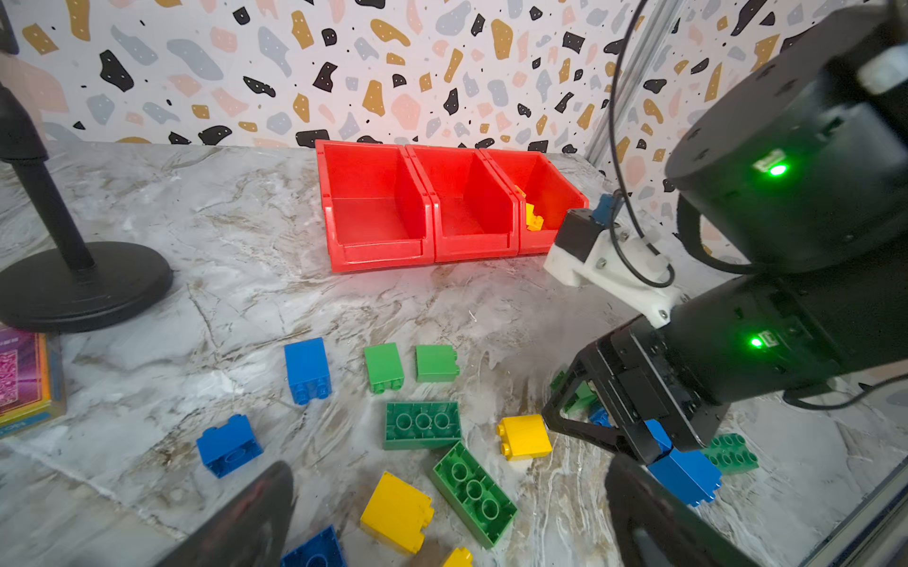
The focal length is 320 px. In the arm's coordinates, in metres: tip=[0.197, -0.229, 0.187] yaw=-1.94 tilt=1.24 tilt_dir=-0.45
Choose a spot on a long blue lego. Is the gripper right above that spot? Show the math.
Long blue lego: at (319, 548)
Spot straight below the gripper: (388, 565)
Error right in the image ≈ -0.047 m
Error up in the image ≈ 0.005 m
Image right, in the arm's axes = (cos(yaw), sin(yaw)) = (cos(-1.94), sin(-1.94)) = (-0.361, -0.933)
Image up, in the arm's axes = (-sin(yaw), cos(yaw)) = (0.933, -0.361)
Move = error right × image right + error up × image up = -0.047 × (-0.361, -0.933) + 0.005 × (0.933, -0.361) = (0.022, 0.042) m
Target = tip + move = (0.197, -0.229) + (0.022, 0.042) = (0.219, -0.187) m
Length of the move = √(0.022² + 0.042²) = 0.047 m
Lined up (within 0.02 m)? 0.047 ≥ 0.02, so no
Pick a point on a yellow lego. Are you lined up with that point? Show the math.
Yellow lego: at (398, 512)
Spot straight below the gripper: (388, 565)
Error right in the image ≈ 0.001 m
Error up in the image ≈ 0.023 m
Image right, in the arm's axes = (cos(yaw), sin(yaw)) = (cos(-1.94), sin(-1.94)) = (-0.361, -0.933)
Image up, in the arm's axes = (-sin(yaw), cos(yaw)) = (0.933, -0.361)
Move = error right × image right + error up × image up = 0.001 × (-0.361, -0.933) + 0.023 × (0.933, -0.361) = (0.021, -0.009) m
Target = tip + move = (0.197, -0.229) + (0.021, -0.009) = (0.218, -0.238) m
Length of the move = √(0.021² + (-0.009)²) = 0.023 m
Lined up (within 0.02 m)? 0.023 ≥ 0.02, so no
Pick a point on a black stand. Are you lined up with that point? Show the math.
Black stand: at (77, 288)
Spot straight below the gripper: (388, 565)
Error right in the image ≈ -0.285 m
Error up in the image ≈ 0.169 m
Image right, in the arm's axes = (cos(yaw), sin(yaw)) = (cos(-1.94), sin(-1.94)) = (-0.361, -0.933)
Image up, in the arm's axes = (-sin(yaw), cos(yaw)) = (0.933, -0.361)
Move = error right × image right + error up × image up = -0.285 × (-0.361, -0.933) + 0.169 × (0.933, -0.361) = (0.261, 0.205) m
Target = tip + move = (0.197, -0.229) + (0.261, 0.205) = (0.458, -0.024) m
Length of the move = √(0.261² + 0.205²) = 0.332 m
Lined up (within 0.02 m)? 0.332 ≥ 0.02, so no
